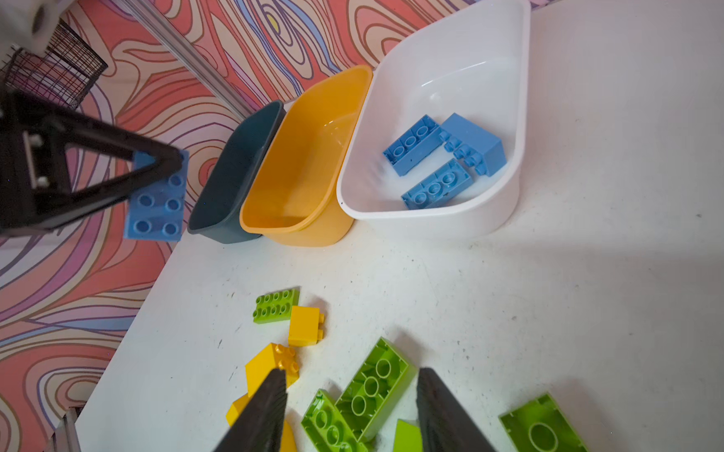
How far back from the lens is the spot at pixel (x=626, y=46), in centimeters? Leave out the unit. 26.4
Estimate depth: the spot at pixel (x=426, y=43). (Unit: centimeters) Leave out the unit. 34.3
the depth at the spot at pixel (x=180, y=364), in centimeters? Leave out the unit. 39.5
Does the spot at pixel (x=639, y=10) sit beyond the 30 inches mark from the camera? no
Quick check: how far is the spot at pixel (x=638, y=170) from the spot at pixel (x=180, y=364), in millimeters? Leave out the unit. 549
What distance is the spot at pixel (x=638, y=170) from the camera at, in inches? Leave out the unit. 8.4
